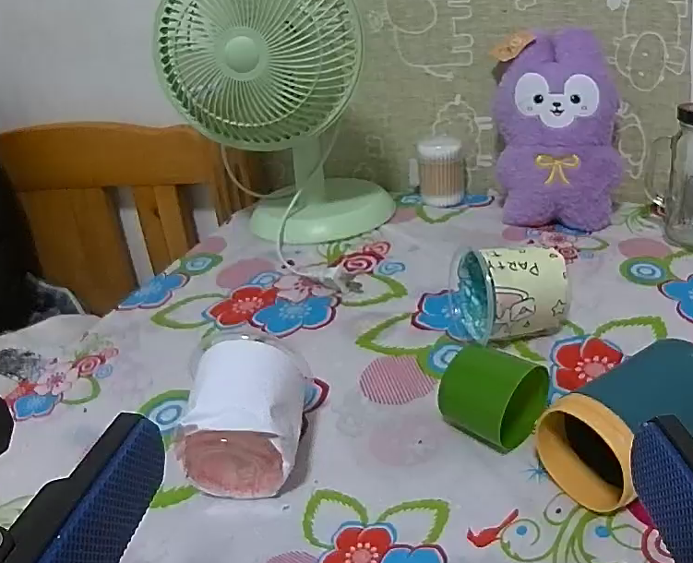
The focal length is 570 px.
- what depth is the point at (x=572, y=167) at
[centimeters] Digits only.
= 54.6
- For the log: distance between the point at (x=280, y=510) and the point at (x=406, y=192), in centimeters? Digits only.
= 52.1
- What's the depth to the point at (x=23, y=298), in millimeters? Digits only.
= 962
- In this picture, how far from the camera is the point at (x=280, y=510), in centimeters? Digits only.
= 29.5
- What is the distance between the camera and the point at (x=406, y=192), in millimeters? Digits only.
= 741
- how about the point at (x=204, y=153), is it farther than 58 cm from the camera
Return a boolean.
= True
